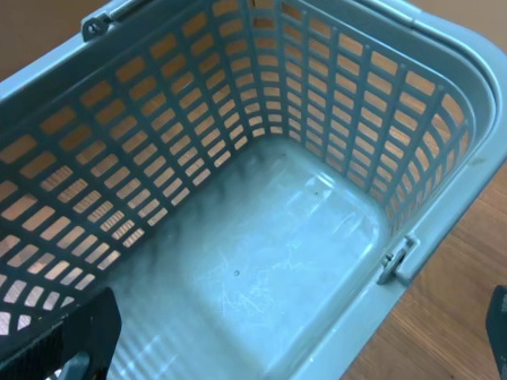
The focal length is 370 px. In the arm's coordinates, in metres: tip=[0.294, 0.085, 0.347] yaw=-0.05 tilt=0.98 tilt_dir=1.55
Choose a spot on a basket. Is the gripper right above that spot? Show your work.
Basket: pixel (230, 163)
Going straight down, the gripper lands at: (310, 342)
Gap right in the picture ≈ -0.115 m
Gap up in the picture ≈ 0.247 m
Picture right, in the arm's axes = (cos(yaw), sin(yaw)) = (cos(-0.05), sin(-0.05)) = (0.999, -0.050)
Picture up, in the arm's axes = (-sin(yaw), cos(yaw)) = (0.050, 0.999)
Move = gap right × picture right + gap up × picture up = -0.115 × (0.999, -0.050) + 0.247 × (0.050, 0.999) = (-0.103, 0.253) m
Goal = tip + move = (0.294, 0.085) + (-0.103, 0.253) = (0.191, 0.338) m
Length of the move = √((-0.103)² + 0.253²) = 0.273 m
Lined up (within 0.02 m)? 0.273 ≥ 0.02, so no
